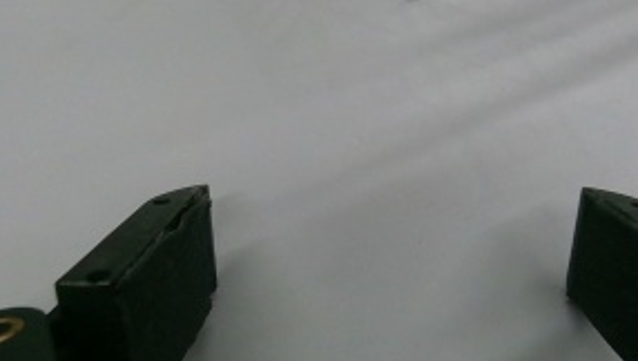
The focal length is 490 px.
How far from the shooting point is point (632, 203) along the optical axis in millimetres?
78

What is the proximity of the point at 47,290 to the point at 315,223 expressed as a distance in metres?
0.060

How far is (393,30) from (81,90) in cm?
8.9

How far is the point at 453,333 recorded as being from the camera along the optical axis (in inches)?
3.87

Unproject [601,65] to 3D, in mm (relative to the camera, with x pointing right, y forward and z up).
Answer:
(80, 133, 33)

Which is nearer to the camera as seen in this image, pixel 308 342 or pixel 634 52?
pixel 308 342

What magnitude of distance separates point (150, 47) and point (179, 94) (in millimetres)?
20

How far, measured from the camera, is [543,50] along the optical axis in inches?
5.36

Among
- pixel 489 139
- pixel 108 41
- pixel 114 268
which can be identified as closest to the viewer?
pixel 114 268

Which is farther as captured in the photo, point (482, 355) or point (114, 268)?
point (482, 355)

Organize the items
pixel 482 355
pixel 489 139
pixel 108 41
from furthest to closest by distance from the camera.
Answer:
pixel 108 41, pixel 489 139, pixel 482 355

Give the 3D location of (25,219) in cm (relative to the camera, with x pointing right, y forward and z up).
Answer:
(-6.8, 11.6, -0.9)

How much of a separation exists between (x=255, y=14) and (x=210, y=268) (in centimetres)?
8.4

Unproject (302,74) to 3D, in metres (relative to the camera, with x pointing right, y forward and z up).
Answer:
(-0.004, 0.134, 0.029)

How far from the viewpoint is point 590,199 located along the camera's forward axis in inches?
3.21

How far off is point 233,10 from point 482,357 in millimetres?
118

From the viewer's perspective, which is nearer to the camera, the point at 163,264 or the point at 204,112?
the point at 163,264

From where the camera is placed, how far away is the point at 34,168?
123 millimetres

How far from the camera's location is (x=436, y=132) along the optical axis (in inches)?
4.85

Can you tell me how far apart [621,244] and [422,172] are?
1.99 inches

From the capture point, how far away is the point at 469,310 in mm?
100

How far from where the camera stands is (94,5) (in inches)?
5.96

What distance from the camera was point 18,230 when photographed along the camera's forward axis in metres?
0.115
